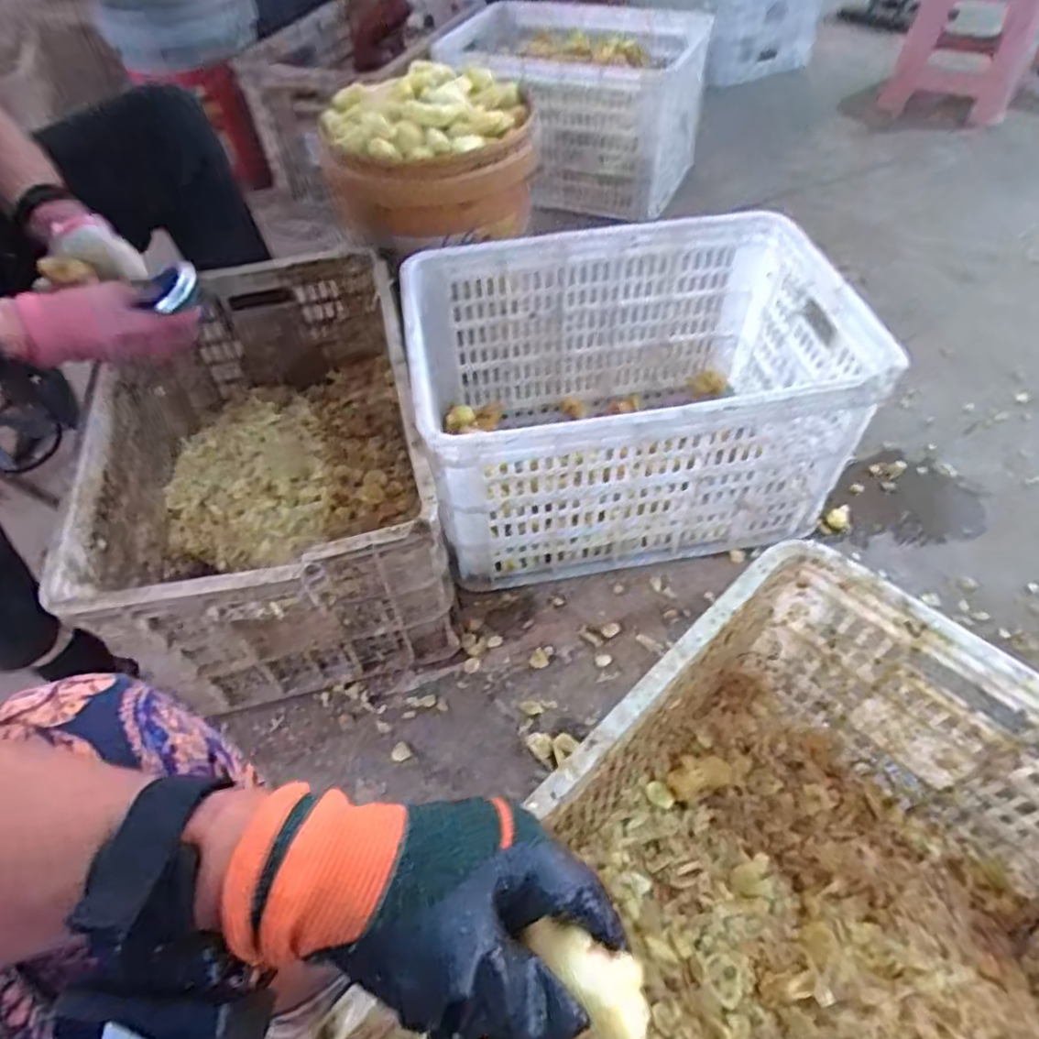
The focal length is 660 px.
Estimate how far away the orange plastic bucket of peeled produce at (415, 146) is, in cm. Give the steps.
Opposite edges: (320, 157), (539, 157)
Real size ≈ 31.7 cm
Size in pixels = 539 - 320 = 219 px
Distance from the camera = focal length * real size / size in pixels = 660 * 31.7 / 219 = 95.5 cm
